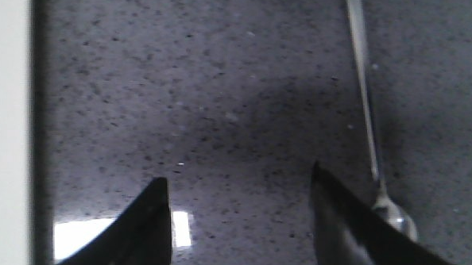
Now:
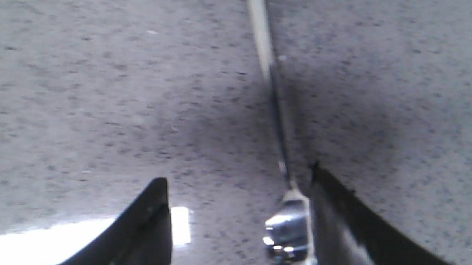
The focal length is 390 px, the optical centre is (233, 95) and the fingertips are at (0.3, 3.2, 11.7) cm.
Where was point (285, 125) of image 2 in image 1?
[376, 132]
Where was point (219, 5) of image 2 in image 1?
[317, 11]
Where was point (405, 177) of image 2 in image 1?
out of view
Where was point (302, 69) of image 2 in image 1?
[394, 79]
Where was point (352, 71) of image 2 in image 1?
[442, 83]
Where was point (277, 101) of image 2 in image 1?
[372, 107]
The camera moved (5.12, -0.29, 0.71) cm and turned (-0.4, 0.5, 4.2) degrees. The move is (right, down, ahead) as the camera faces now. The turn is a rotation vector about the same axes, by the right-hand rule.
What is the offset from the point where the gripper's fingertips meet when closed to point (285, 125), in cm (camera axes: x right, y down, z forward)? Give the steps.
Match in image 1: (376, 132)
Lens distortion: small
Without the rotation = (376, 132) rotated by (0.4, -0.5, -4.2) degrees = (374, 119)
Disparity in x = 374 - 285 = 89 px
Pixels from centre = 374 - 233 = 141 px
Depth = (focal length * move right - pixels from centre * move ahead) / disparity = (390 * 5.12 - 141 * 0.71) / 89 = (1996.8 - 100.11) / 89 = 1896.69 / 89 = 21.3 cm
Right of the camera = (x - centre x) * depth / focal length = (285 - 233) * 21.3 / 390 = 2.8 cm
Down from the camera = (y - centre y) * depth / focal length = (125 - 95) * 21.3 / 390 = 1.6 cm
From the fingertips = (right, down, depth) - fingertips = (2.8, 1.6, 21.3) - (0.3, 3.2, 11.7) = (2.5, -1.6, 9.6) cm
Between the fingers? no
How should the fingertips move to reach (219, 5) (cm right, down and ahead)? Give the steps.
Match in image 1: (317, 11)
Lens distortion: small
Without the rotation = (317, 11) rotated by (0.4, -0.5, -4.2) degrees = (307, 2)
Disparity in x = 307 - 219 = 88 px
Pixels from centre = 307 - 233 = 74 px
Depth = (focal length * move right - pixels from centre * move ahead) / disparity = (390 * 5.12 - 74 * 0.71) / 88 = (1996.8 - 52.54) / 88 = 1944.26 / 88 = 22.1 cm
Right of the camera = (x - centre x) * depth / focal length = (219 - 233) * 22.1 / 390 = -0.8 cm
Down from the camera = (y - centre y) * depth / focal length = (5 - 95) * 22.1 / 390 = -5.1 cm
From the fingertips = (right, down, depth) - fingertips = (-0.8, -5.1, 22.1) - (0.3, 3.2, 11.7) = (-1.1, -8.3, 10.4) cm
Between the fingers? no
